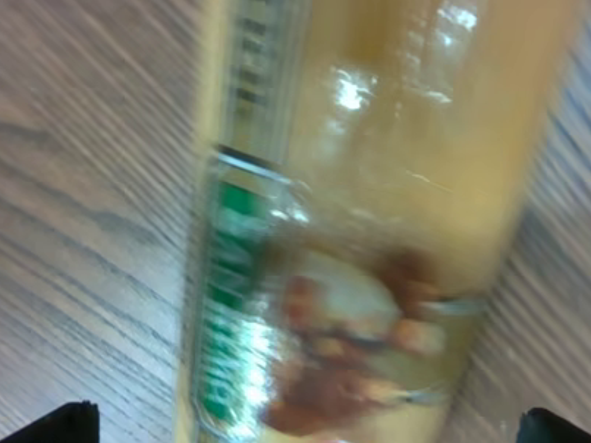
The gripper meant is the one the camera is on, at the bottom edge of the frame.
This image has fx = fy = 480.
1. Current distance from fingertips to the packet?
70mm
